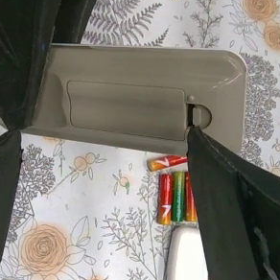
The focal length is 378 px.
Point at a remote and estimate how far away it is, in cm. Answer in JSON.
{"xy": [223, 87], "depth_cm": 15.1}
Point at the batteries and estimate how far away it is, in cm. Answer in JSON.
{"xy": [174, 196], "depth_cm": 33.0}
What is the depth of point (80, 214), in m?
0.326
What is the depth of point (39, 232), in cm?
31.9
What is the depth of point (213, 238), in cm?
11.4
